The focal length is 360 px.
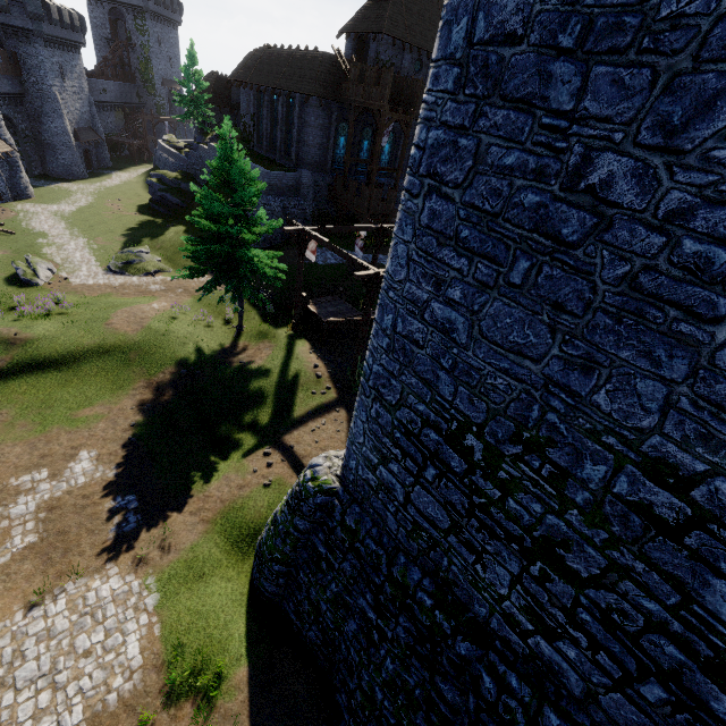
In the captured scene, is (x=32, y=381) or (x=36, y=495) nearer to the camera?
(x=36, y=495)

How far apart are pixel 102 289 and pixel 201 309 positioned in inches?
322

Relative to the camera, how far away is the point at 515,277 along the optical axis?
4.19 metres

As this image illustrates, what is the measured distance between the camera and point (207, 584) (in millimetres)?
11203

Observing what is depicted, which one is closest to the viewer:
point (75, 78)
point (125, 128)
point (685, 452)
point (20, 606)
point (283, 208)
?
point (685, 452)

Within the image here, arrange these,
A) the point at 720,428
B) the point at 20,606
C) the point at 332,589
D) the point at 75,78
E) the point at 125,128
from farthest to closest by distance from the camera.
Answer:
1. the point at 125,128
2. the point at 75,78
3. the point at 20,606
4. the point at 332,589
5. the point at 720,428

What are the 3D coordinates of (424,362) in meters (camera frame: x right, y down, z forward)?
(0.96, -0.01, 5.61)

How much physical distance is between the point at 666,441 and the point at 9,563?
16366 mm

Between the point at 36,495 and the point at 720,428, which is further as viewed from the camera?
the point at 36,495

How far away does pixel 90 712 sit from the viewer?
841 cm

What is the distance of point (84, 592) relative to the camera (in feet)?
33.9

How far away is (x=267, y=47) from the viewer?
37188 millimetres

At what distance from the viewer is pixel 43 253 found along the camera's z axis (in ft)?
93.2

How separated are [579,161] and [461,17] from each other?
2.15 m

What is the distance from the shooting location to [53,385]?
17500 millimetres

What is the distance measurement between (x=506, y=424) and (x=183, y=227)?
130ft

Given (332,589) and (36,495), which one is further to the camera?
(36,495)

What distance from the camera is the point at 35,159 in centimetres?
4469

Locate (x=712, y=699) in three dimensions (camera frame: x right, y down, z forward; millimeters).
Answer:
(3557, 3419, 3689)

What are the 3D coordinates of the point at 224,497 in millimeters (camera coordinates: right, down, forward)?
(-5210, 5040, 13609)

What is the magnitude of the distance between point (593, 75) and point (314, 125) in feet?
115

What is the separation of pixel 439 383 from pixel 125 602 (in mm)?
11267

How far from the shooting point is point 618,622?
4.25m
